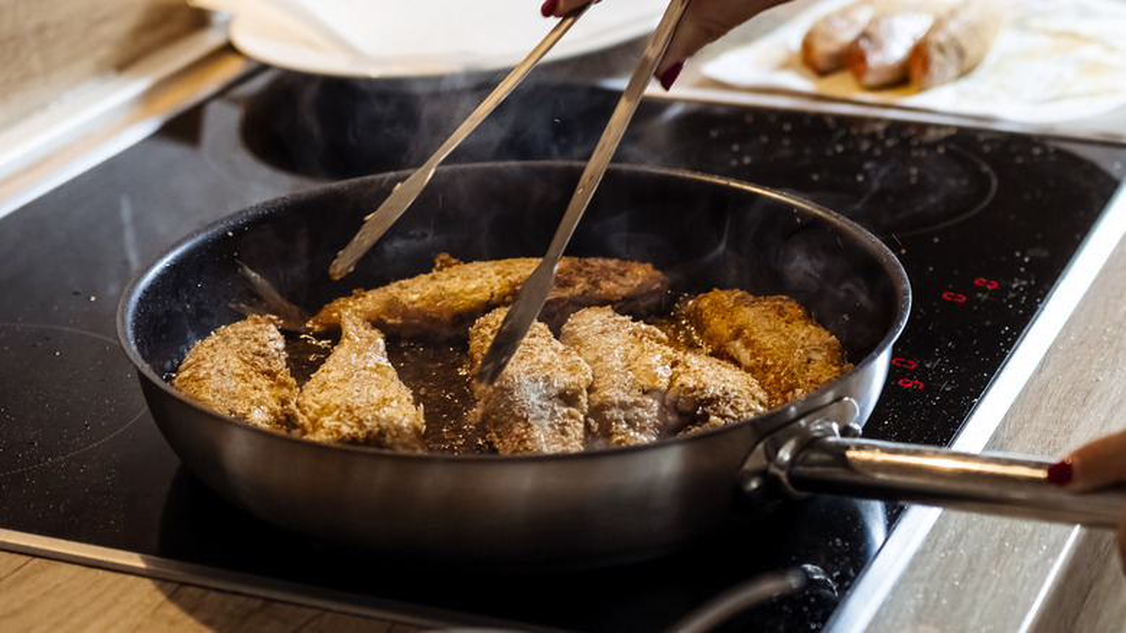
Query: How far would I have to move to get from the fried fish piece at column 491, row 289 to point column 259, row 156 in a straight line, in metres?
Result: 0.225
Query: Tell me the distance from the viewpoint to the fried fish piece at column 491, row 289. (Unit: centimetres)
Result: 66.0
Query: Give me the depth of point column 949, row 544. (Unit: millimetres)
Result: 530
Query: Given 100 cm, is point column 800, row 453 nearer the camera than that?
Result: Yes.
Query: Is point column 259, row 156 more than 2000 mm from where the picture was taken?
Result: No.
